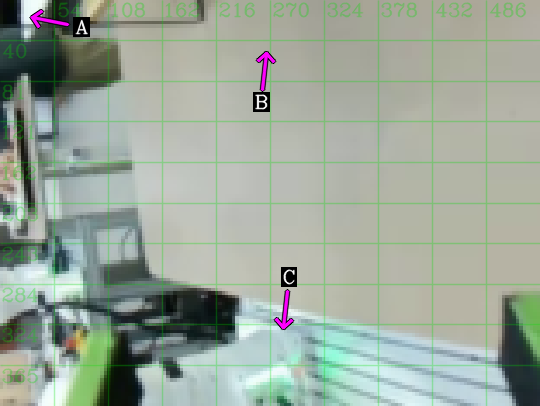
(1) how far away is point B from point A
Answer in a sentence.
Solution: The distance from point A to point B is 1681 millimetres.
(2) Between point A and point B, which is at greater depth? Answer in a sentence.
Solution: Between point A and point B, the greater distance from the camera belongs to point A.
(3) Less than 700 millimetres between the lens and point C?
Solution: No.
